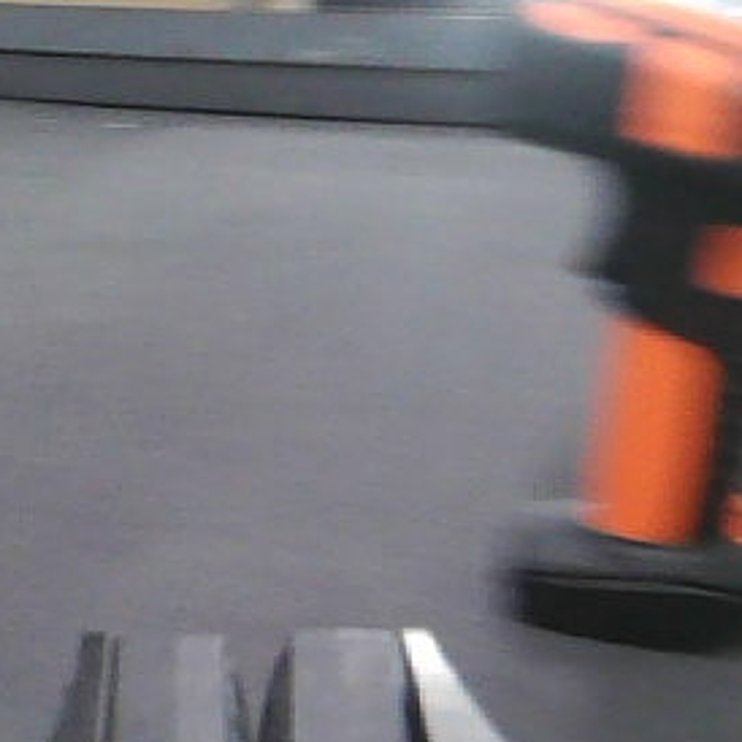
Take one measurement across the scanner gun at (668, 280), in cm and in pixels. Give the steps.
True size ≈ 17.0 cm
Edge pixels: (597, 641), (723, 9)
Size in the image = √((723 − 597)² + (641 − 9)²) = 644 px
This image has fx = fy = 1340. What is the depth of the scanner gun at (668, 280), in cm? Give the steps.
Distance = focal length × true size / size in the image = 1340 × 17.0 / 644 = 35.4 cm
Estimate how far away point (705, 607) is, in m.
0.368
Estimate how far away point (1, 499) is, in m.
0.454
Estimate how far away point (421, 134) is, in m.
0.925
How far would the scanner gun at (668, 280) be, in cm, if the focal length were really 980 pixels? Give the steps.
Distance = focal length × true size / size in the image = 980 × 17.0 / 644 = 25.9 cm
